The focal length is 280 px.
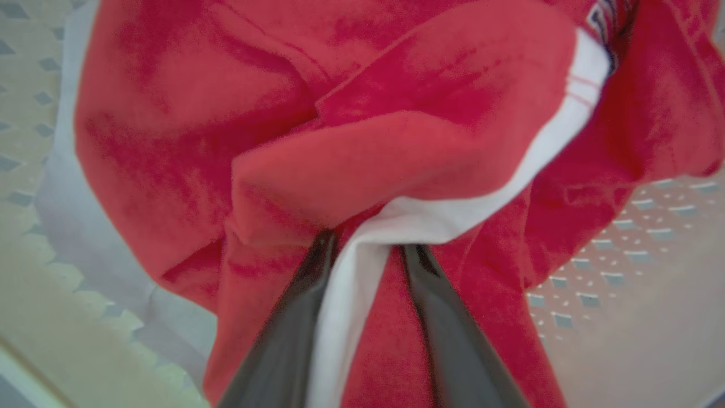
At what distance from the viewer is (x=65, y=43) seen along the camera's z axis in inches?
3.90

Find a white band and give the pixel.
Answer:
(351, 283)
